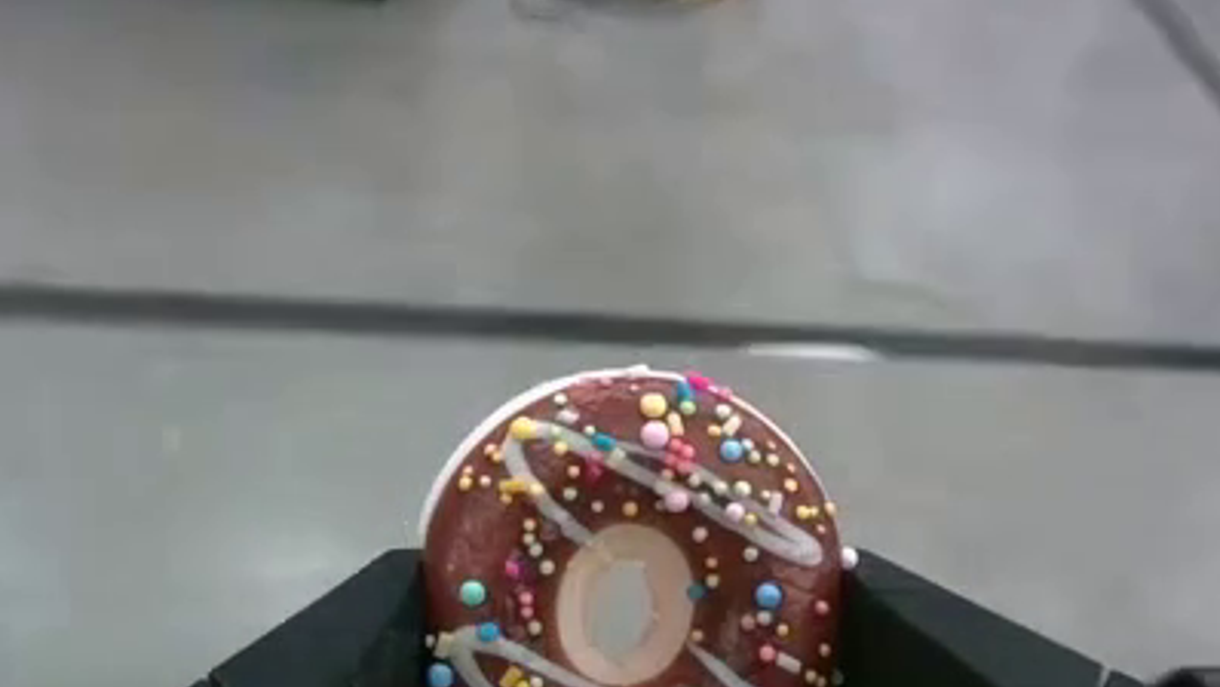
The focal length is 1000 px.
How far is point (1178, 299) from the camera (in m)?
2.030
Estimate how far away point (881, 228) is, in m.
2.046
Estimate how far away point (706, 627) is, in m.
0.098
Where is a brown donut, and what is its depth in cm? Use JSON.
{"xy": [626, 467], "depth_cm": 9.9}
